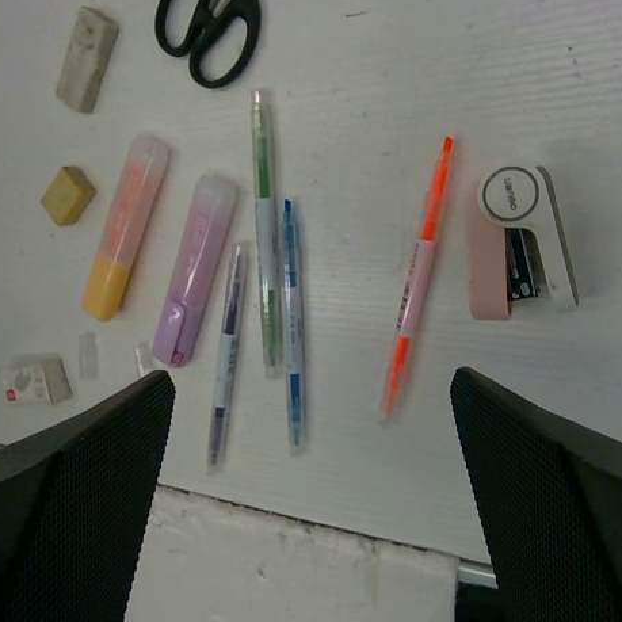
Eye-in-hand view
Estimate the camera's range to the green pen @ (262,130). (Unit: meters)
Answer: 0.267
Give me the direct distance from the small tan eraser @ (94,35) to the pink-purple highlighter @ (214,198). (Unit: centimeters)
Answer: 11.4
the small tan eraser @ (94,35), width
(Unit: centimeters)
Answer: 2.3
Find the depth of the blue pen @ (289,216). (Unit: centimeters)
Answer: 27.3
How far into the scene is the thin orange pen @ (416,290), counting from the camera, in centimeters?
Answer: 25.2
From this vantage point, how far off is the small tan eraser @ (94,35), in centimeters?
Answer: 29.0
